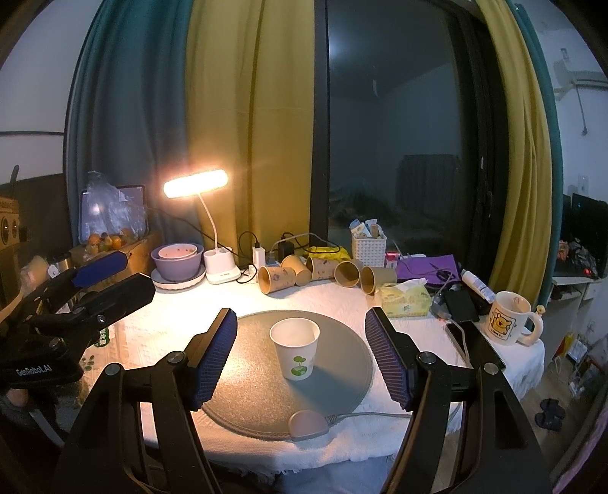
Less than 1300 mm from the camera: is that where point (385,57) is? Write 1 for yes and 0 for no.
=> 1
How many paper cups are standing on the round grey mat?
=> Just one.
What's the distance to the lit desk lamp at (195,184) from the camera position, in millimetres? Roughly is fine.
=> 490 mm
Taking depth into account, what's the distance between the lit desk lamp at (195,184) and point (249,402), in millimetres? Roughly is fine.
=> 460 mm
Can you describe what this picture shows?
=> Black gripper jaws are held over a table with a white cloth, where a paper cup stands on a round grey mat, with a lit lamp, bowls, more cups and a mug around it, in front of a curtained window.
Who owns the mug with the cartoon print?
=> The photo can't tell us that.
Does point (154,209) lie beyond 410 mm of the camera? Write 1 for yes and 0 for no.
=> 1
